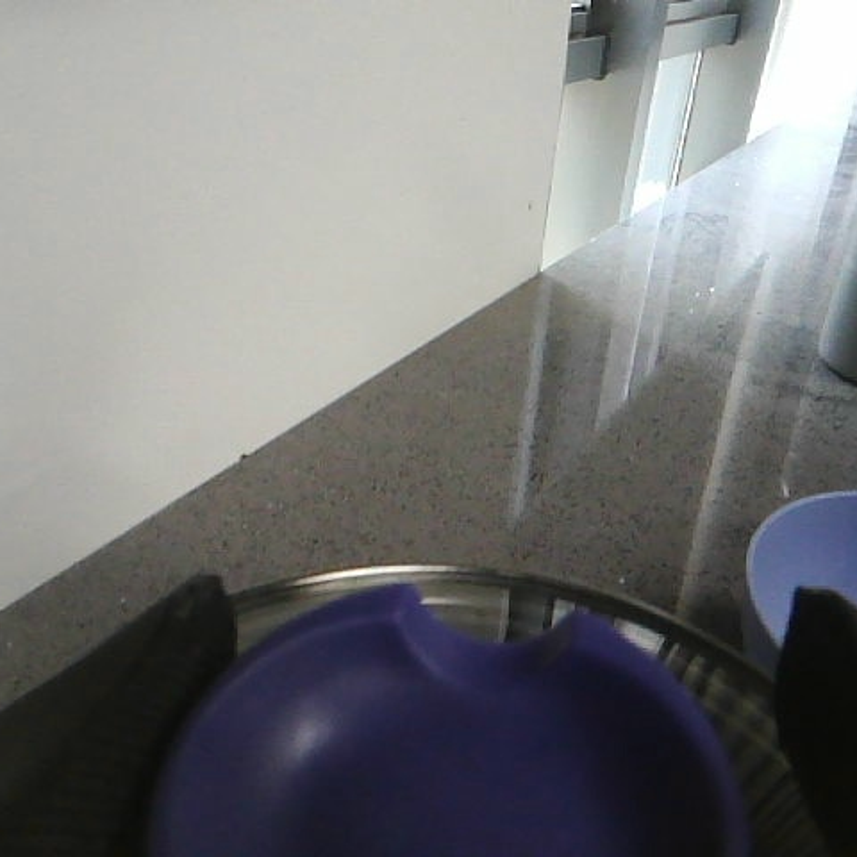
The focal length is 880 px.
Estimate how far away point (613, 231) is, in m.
0.840
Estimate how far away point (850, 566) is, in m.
0.375
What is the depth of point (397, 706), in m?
0.104
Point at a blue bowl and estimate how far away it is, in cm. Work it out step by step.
Location: (374, 732)
Endpoints: (190, 721), (707, 721)
Size in the image = 707 − 190 = 517 px
True size ≈ 5.7 cm
Distance from the camera = focal length × true size / size in the image = 880 × 5.7 / 517 = 9.7 cm
